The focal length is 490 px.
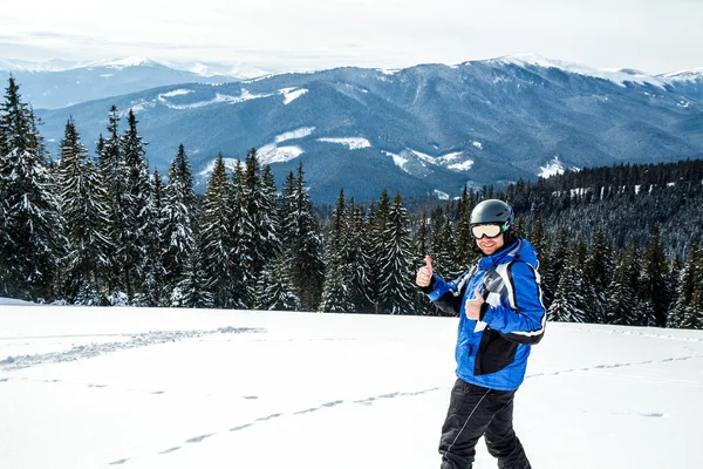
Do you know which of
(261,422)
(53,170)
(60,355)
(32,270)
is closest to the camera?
(261,422)

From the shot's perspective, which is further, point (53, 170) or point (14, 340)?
point (53, 170)

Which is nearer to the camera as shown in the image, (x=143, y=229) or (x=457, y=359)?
(x=457, y=359)

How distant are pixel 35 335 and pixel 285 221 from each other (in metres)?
36.3

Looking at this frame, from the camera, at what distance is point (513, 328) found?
152 inches

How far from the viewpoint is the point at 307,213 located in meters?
47.0

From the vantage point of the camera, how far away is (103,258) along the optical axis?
3225 cm

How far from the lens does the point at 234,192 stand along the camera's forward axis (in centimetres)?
4016

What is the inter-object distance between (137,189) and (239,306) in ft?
37.2

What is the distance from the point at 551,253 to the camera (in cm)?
6788

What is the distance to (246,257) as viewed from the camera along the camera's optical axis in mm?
37219

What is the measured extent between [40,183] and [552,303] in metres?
51.8

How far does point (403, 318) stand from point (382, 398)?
1021cm

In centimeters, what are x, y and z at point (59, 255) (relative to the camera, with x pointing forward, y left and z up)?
(3100, 1851, -130)

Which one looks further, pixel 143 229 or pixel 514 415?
pixel 143 229

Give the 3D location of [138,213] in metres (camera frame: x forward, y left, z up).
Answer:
(34.84, 15.14, 1.46)

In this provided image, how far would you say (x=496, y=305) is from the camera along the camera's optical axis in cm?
400

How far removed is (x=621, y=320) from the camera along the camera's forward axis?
187 ft

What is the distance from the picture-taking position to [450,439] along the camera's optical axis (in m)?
4.25

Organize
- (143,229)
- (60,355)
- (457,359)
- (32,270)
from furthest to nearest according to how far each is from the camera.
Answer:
(143,229), (32,270), (60,355), (457,359)

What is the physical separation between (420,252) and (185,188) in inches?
960

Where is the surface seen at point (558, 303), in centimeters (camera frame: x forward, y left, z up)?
(5350, -2260, -749)

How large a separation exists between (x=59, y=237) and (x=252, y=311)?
19.5 metres
